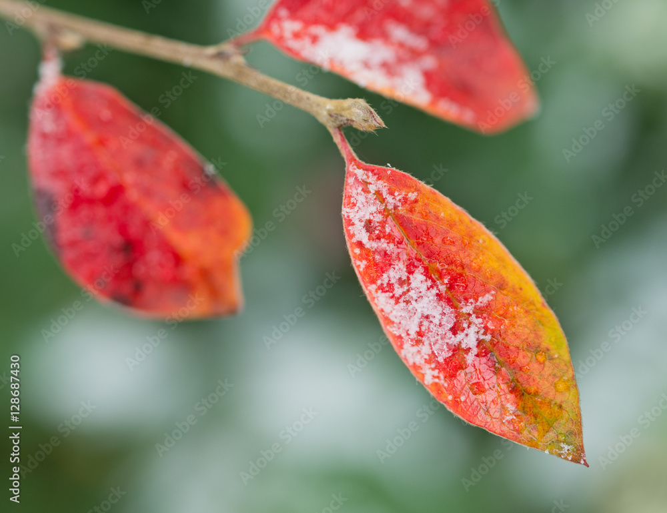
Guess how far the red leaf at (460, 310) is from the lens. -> 5.9 cm
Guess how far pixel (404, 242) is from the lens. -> 6.0 cm
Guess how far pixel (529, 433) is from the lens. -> 5.7 cm
